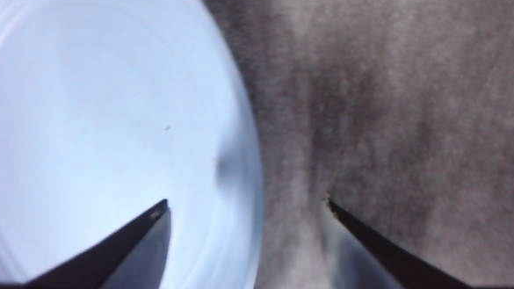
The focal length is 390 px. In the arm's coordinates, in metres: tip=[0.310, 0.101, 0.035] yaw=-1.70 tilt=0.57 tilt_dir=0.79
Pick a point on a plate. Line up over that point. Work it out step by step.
Plate: pixel (71, 99)
Spot straight below the gripper: (280, 210)
Error right in the image: about -0.094 m
Error up in the image: about 0.041 m
Image right, in the arm's axes = (cos(yaw), sin(yaw)) = (cos(-1.70), sin(-1.70)) = (-0.129, -0.992)
Image up, in the arm's axes = (-sin(yaw), cos(yaw)) = (0.992, -0.129)
Move = error right * image right + error up * image up = -0.094 * (-0.129, -0.992) + 0.041 * (0.992, -0.129) = (0.053, 0.088) m
Goal = tip + move = (0.310, 0.101) + (0.053, 0.088) = (0.363, 0.189) m
Length of the move = sqrt(0.053^2 + 0.088^2) = 0.103 m
Lined up before moving (within 0.02 m)? 0.103 >= 0.02, so no
